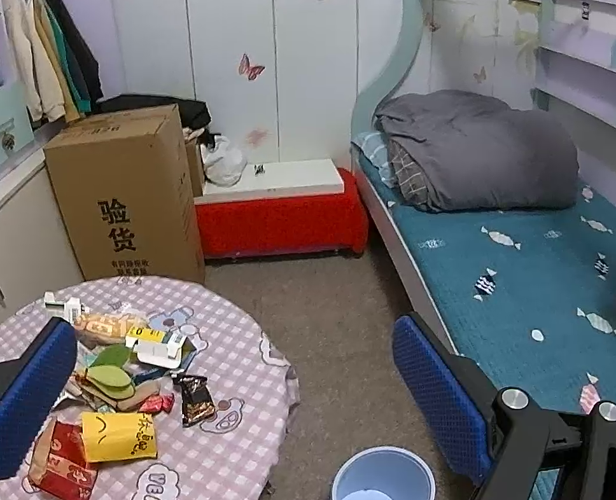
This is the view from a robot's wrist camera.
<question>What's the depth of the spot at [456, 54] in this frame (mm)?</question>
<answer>About 1748mm</answer>
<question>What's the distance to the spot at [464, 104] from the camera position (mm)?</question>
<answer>About 1712mm</answer>
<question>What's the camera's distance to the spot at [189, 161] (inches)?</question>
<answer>About 62.2in</answer>
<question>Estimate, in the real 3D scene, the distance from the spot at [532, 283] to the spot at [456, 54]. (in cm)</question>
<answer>About 126.2cm</answer>
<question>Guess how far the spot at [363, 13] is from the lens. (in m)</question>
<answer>About 1.594m</answer>
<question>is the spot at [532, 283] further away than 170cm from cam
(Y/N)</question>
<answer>N</answer>
